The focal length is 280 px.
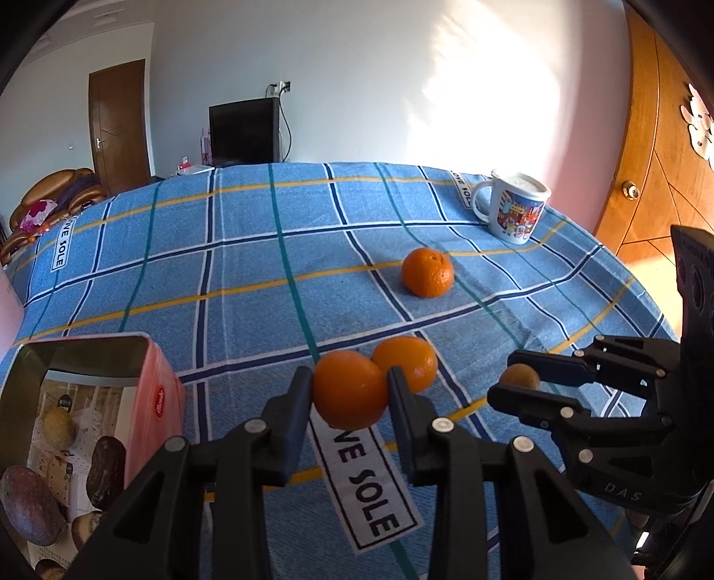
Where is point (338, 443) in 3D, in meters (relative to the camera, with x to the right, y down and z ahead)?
(-0.006, 0.074, 0.133)

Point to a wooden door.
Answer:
(647, 156)

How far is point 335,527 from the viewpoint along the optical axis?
0.318 ft

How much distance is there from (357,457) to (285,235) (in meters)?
0.233

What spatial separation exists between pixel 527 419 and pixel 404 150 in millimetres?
1241

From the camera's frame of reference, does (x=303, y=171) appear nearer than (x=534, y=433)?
No

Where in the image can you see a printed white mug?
(513,210)

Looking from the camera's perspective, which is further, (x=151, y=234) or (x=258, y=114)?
(x=258, y=114)

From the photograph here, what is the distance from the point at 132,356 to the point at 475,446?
176 millimetres

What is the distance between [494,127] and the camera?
786 millimetres

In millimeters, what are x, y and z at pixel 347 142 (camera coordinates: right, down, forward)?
(-10, -830, 1210)

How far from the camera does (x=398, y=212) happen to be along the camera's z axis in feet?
1.134

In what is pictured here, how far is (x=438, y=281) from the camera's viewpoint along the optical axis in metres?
0.221

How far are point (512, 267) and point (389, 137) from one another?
1.069 metres

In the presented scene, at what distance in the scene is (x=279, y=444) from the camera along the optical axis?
0.237 ft

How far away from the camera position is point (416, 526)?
0.098m

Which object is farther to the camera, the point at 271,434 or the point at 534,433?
the point at 534,433

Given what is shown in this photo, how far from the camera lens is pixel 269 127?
121.9cm

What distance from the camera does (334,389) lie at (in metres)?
0.110

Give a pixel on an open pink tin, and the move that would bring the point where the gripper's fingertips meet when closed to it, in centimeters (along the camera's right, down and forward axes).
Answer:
[154, 384], offset (-9.5, 0.4, -2.6)
